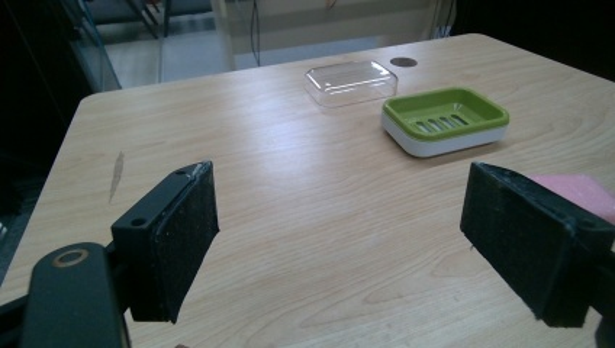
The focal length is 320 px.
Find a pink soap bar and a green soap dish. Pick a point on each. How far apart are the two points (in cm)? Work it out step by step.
Pink soap bar: at (579, 189), depth ~ 27.1 cm
Green soap dish: at (441, 121), depth ~ 39.8 cm
Difference in the image plane ~ 10.4 cm
Depth difference = 39.8 - 27.1 = 12.7 cm
Straight-line distance = sqrt(difference in the image plane**2 + depth difference**2) = sqrt(10.4**2 + 12.7**2) = 16.4 cm
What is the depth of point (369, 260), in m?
0.26
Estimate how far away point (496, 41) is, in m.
0.64
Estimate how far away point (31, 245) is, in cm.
28.2
